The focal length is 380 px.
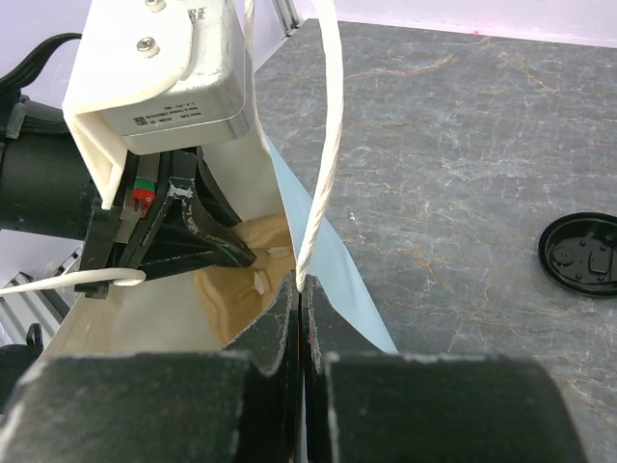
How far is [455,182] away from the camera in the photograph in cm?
46.3

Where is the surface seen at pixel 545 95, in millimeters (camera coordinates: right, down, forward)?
(316, -182, 494)

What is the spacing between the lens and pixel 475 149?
18.92 inches

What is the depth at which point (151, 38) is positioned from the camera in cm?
9.9

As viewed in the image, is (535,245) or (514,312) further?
(535,245)

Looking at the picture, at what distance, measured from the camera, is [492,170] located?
456mm

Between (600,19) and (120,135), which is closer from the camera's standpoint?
(120,135)

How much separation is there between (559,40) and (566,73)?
7.3 centimetres

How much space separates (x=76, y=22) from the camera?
0.551 m

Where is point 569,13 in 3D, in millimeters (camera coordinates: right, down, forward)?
(363, -302, 516)

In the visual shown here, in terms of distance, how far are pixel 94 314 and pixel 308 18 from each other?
79.0 centimetres

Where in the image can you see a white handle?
(331,146)

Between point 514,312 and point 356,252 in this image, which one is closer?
point 514,312

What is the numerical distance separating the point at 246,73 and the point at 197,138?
0.098 feet

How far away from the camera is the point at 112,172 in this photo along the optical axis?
126mm

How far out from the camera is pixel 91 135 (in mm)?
109

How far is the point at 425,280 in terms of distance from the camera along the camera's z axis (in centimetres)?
40.9

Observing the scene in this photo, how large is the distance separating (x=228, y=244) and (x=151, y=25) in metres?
0.137
